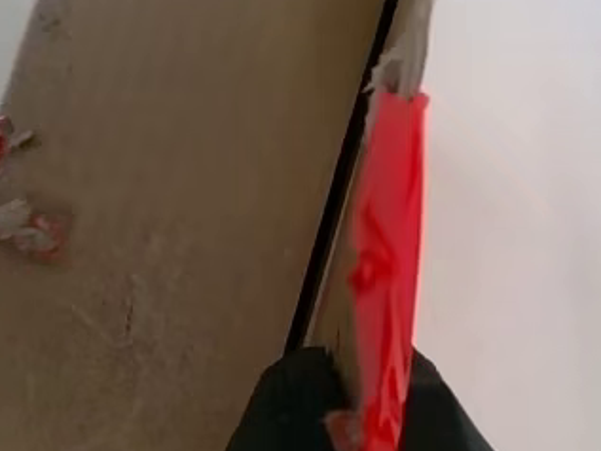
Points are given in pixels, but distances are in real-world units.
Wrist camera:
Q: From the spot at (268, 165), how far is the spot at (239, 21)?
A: Around 2.4 cm.
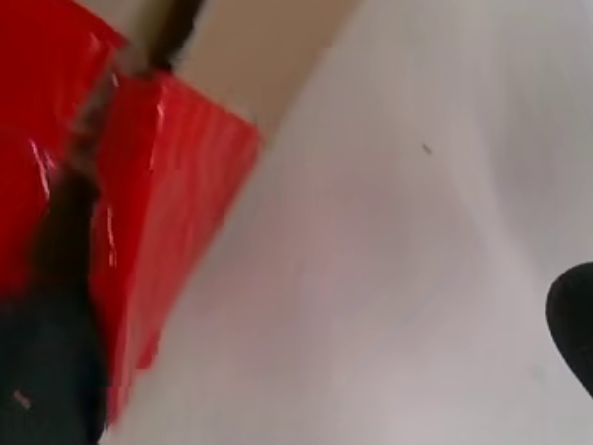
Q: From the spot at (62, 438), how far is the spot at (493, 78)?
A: Around 9.9 cm.
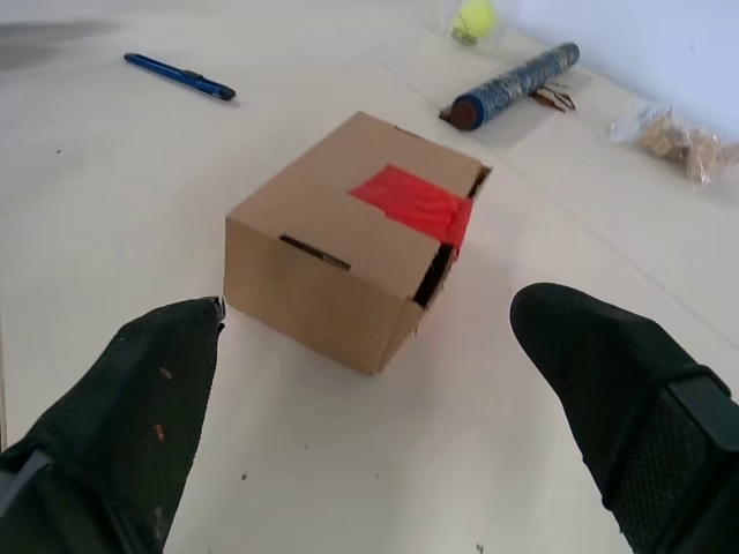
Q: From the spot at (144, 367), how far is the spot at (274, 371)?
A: Around 15.7 cm.
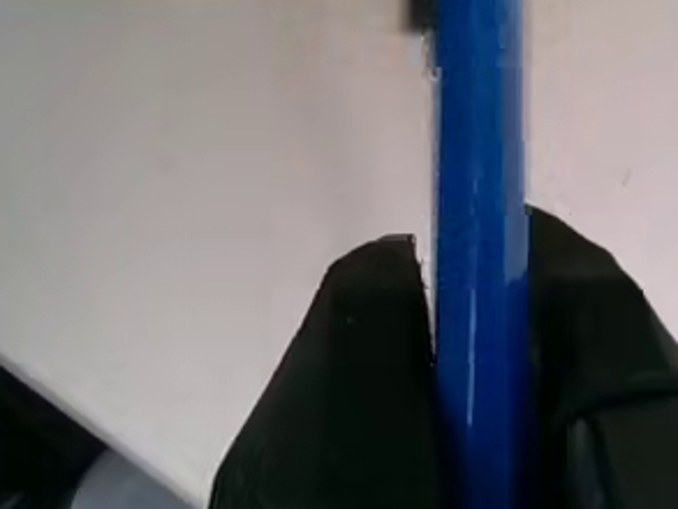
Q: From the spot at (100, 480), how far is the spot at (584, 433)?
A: Around 31.4 cm.
